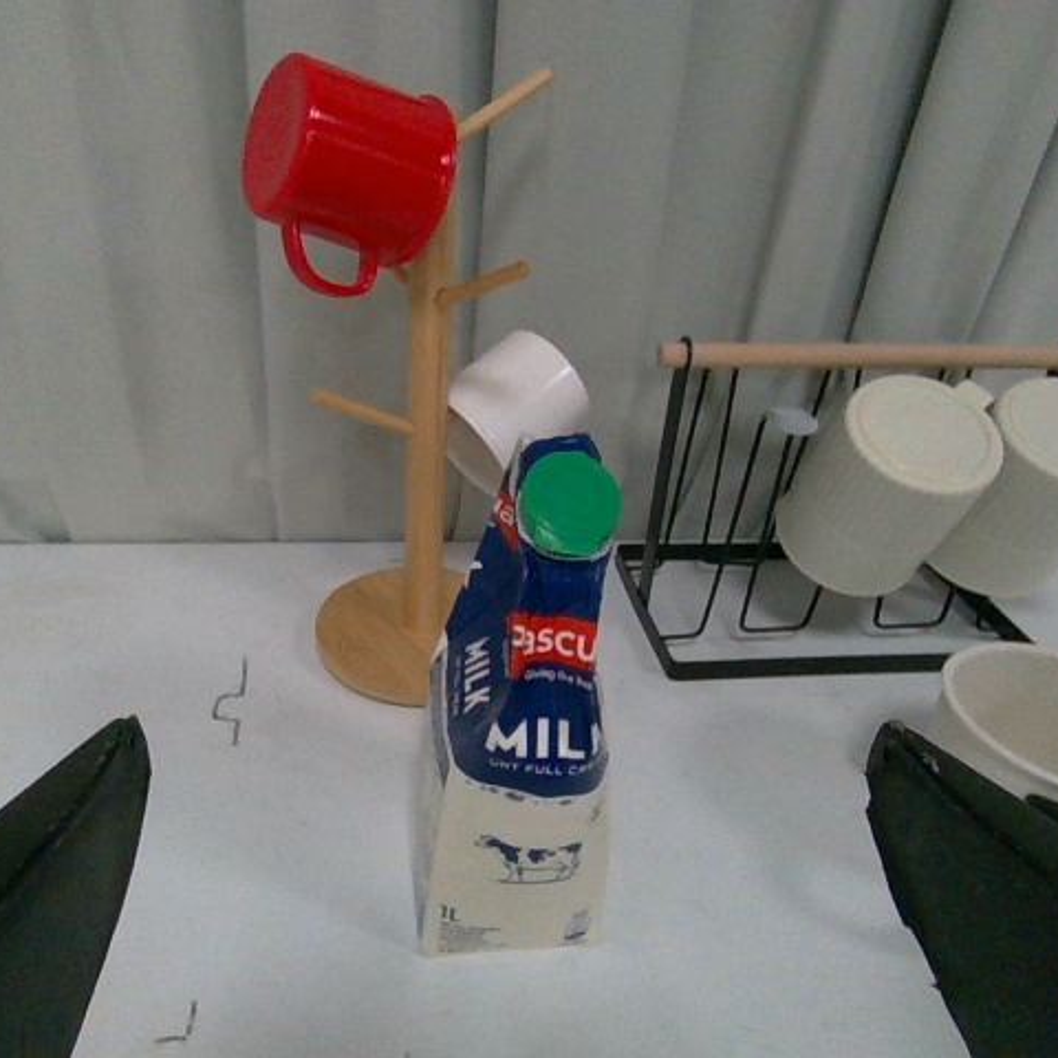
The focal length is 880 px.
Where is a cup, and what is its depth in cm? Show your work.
Pixel: (351, 155)
Endpoints: (307, 286), (374, 83)
Size in the image = sqrt((374 - 307)^2 + (286 - 83)^2) = 214 px
Actual size ≈ 8.4 cm
Depth = focal length * actual size / size in the image = 880 * 8.4 / 214 = 34.5 cm
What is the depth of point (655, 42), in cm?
43.6
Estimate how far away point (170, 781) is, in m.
0.436
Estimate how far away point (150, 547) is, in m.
0.623
